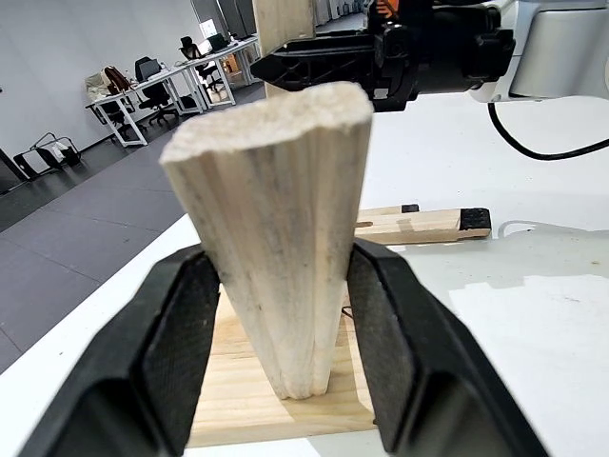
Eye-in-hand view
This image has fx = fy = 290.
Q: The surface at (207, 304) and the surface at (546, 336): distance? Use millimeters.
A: 246 mm or so.
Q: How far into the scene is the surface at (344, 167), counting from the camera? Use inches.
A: The surface at (344, 167) sits about 2.6 in away.
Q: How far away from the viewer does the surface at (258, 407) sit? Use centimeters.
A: Close to 20.7 cm.
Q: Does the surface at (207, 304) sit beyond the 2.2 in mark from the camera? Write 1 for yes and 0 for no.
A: 1
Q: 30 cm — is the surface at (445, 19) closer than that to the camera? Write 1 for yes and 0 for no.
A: 1
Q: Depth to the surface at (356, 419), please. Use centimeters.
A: Roughly 18.6 cm.
